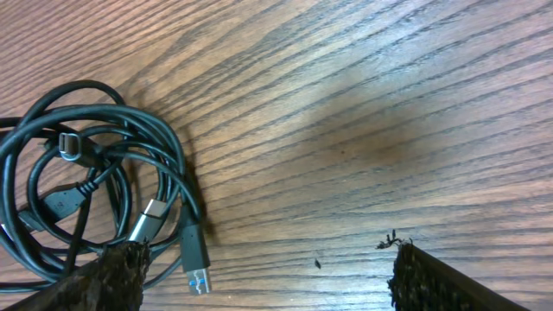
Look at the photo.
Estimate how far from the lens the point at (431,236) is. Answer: 0.136 metres.
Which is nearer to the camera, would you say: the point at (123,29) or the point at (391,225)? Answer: The point at (391,225).
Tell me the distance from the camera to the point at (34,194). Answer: 0.144 metres.
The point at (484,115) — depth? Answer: 0.122 metres.
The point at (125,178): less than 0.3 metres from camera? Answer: Yes.
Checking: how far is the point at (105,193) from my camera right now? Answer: 0.197 metres.
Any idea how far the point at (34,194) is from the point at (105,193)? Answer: 0.053 metres.
